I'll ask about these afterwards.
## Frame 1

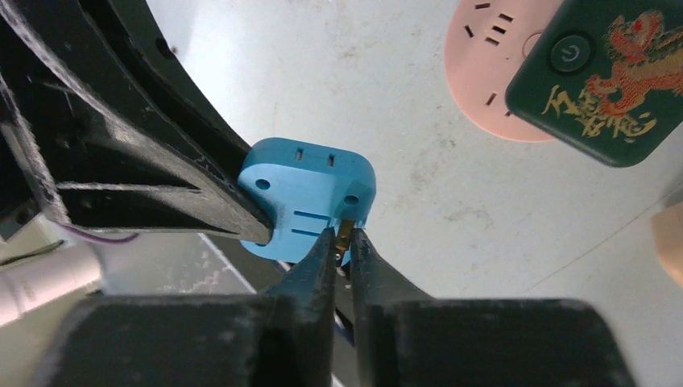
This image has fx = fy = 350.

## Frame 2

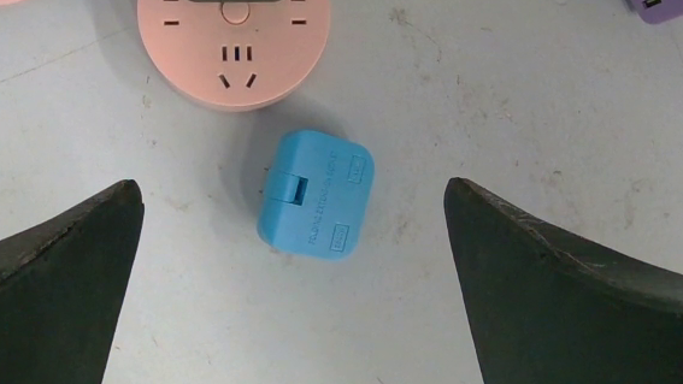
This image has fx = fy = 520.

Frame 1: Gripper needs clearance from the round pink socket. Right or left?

Left

